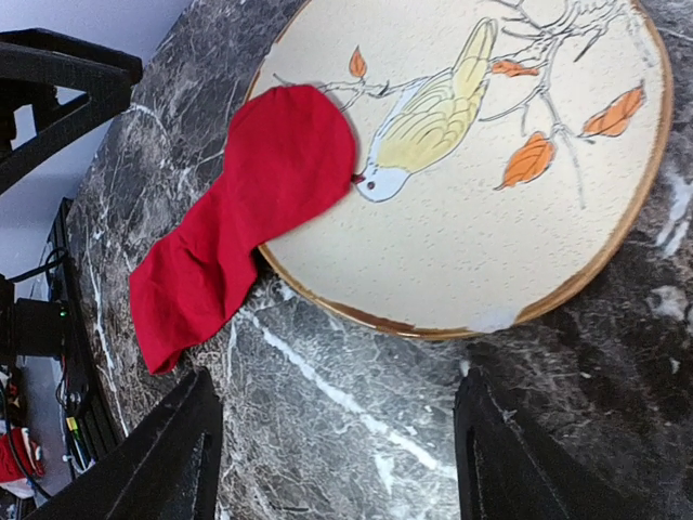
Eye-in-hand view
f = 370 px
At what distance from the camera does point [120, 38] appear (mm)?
345 millimeters
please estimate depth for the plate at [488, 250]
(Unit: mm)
122 millimeters
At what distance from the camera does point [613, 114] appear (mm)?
101 millimeters
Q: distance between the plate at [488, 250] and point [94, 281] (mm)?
359 millimeters
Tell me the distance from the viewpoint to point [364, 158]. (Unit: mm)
159 millimeters
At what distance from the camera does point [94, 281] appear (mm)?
322 millimeters
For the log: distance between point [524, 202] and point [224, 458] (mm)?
203 millimeters
